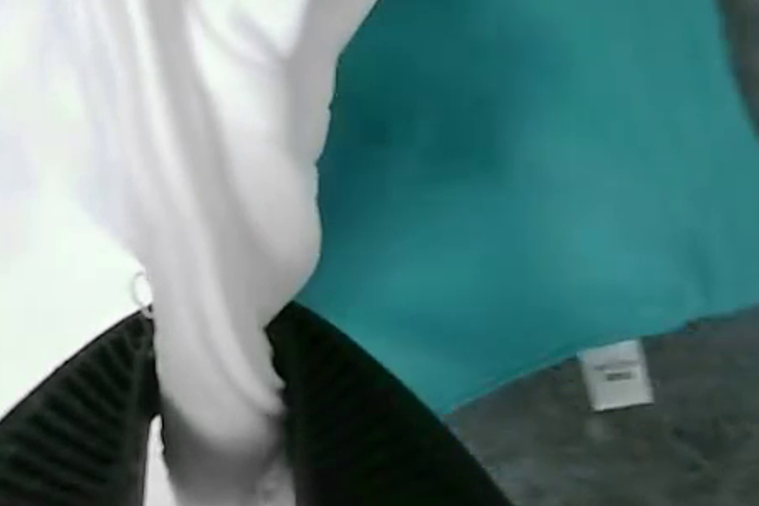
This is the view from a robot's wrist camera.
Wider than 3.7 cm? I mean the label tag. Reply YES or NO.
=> NO
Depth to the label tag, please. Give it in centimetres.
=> 21.1 cm
